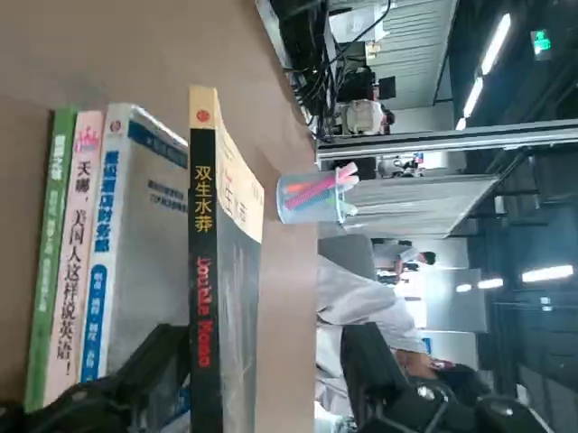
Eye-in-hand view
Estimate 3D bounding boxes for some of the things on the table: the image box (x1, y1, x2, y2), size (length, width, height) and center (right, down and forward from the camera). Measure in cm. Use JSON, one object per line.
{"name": "pink book", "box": [43, 111, 104, 406], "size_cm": [13.7, 0.3, 2.7], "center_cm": [-10.9, 1.5, 16.8]}

